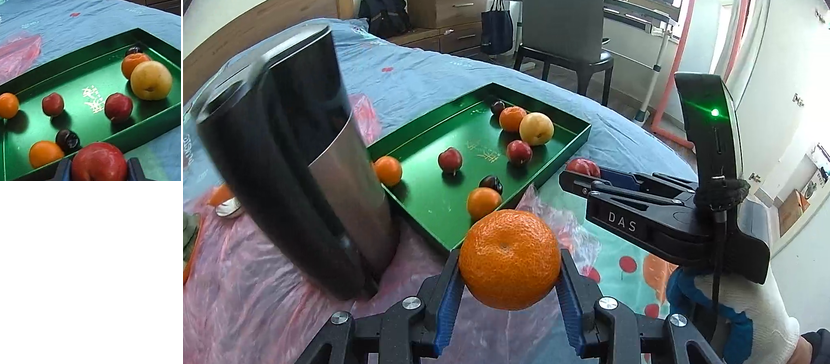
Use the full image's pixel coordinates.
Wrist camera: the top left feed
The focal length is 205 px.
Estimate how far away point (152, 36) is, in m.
0.335
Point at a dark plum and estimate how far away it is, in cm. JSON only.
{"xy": [68, 139], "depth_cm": 22.2}
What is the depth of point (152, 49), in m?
0.354
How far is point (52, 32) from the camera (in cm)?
57.2
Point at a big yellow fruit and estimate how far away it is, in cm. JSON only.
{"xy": [151, 80], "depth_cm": 23.6}
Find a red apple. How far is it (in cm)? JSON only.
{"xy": [99, 174], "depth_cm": 10.2}
